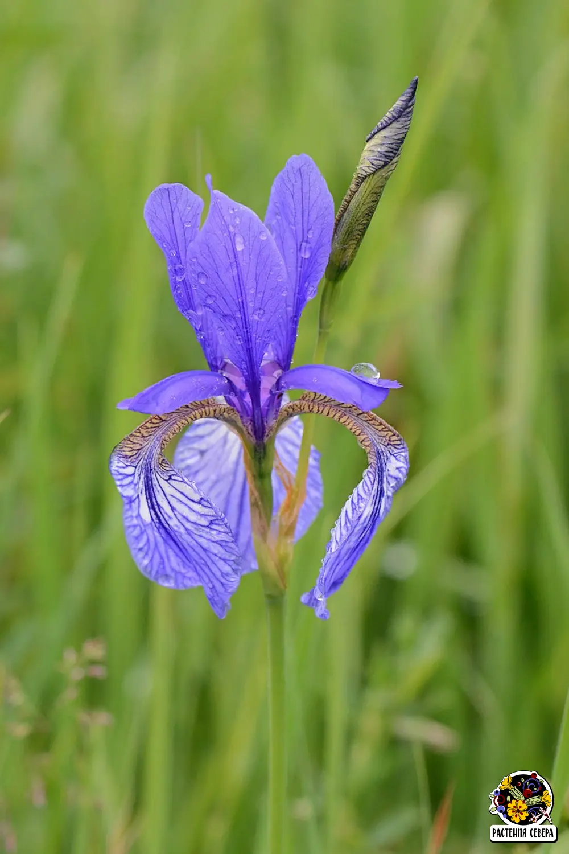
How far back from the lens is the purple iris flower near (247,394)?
252 mm
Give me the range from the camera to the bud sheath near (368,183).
238 mm
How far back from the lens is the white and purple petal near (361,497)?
242 mm
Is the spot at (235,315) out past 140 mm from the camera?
yes
